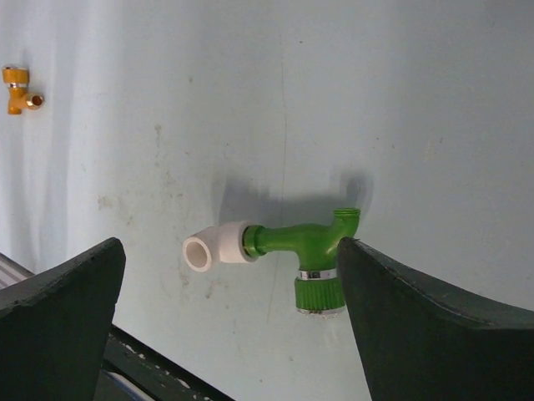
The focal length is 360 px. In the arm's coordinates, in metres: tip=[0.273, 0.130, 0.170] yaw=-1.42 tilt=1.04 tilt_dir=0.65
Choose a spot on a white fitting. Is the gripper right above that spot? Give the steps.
White fitting: pixel (214, 246)
Going straight down, the gripper lands at: (357, 221)
Error right in the picture ≈ -0.116 m
Error up in the picture ≈ -0.025 m
Picture right, in the arm's axes = (cos(yaw), sin(yaw)) = (cos(-1.42), sin(-1.42)) = (0.150, -0.989)
Picture up, in the arm's axes = (-sin(yaw), cos(yaw)) = (0.989, 0.150)
Move = error right × picture right + error up × picture up = -0.116 × (0.150, -0.989) + (-0.025) × (0.989, 0.150) = (-0.042, 0.111) m
Goal = tip + move = (0.273, 0.130) + (-0.042, 0.111) = (0.231, 0.241) m
Length of the move = √((-0.042)² + 0.111²) = 0.119 m
Lined up (within 0.02 m)? 0.119 ≥ 0.02, so no
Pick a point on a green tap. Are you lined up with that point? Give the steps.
Green tap: pixel (309, 240)
Going straight down, the gripper lands at: (357, 221)
Error right in the picture ≈ -0.034 m
Error up in the picture ≈ -0.015 m
Picture right, in the arm's axes = (cos(yaw), sin(yaw)) = (cos(-1.42), sin(-1.42)) = (0.150, -0.989)
Picture up, in the arm's axes = (-sin(yaw), cos(yaw)) = (0.989, 0.150)
Move = error right × picture right + error up × picture up = -0.034 × (0.150, -0.989) + (-0.015) × (0.989, 0.150) = (-0.020, 0.031) m
Goal = tip + move = (0.273, 0.130) + (-0.020, 0.031) = (0.253, 0.161) m
Length of the move = √((-0.020)² + 0.031²) = 0.037 m
Lined up (within 0.02 m)? 0.037 ≥ 0.02, so no
